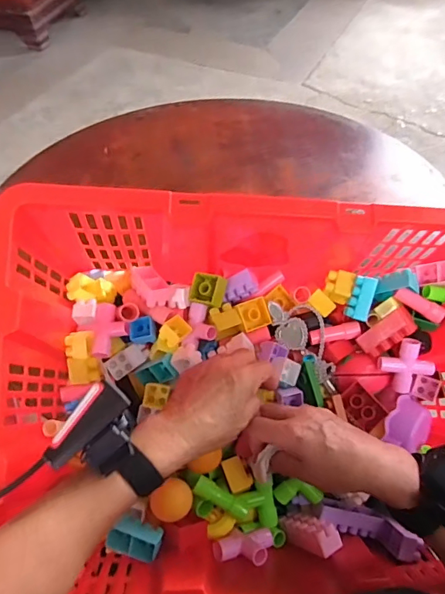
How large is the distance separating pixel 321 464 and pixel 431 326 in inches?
8.16

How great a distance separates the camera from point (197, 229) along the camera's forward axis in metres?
0.433

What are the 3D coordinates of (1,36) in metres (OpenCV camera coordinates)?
(-1.000, -1.181, 2.222)

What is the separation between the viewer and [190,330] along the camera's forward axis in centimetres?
49.4

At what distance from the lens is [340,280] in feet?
1.639

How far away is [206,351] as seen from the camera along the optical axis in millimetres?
503

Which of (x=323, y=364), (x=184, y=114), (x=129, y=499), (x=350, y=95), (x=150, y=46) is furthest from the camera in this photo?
(x=150, y=46)

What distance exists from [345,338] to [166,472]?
24.5cm

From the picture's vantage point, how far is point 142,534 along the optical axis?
1.347 feet

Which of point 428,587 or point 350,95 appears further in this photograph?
point 350,95

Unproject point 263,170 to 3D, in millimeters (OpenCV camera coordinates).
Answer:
(76, -230, 856)

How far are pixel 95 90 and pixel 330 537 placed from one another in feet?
6.653

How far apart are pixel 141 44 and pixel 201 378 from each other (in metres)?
2.239

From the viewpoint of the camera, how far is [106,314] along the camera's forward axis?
498mm

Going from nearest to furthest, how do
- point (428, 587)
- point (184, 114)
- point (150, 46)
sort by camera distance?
point (428, 587) < point (184, 114) < point (150, 46)

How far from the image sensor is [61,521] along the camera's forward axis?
32.0 centimetres

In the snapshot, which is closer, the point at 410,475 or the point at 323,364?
the point at 410,475

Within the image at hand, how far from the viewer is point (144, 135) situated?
0.945m

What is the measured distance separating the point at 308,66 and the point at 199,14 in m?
0.700

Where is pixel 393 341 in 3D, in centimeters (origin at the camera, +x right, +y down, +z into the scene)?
(18.0, 4.7, 47.8)

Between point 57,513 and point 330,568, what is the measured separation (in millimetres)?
238

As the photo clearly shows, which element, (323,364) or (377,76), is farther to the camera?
(377,76)

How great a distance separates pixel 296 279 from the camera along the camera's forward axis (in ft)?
1.755
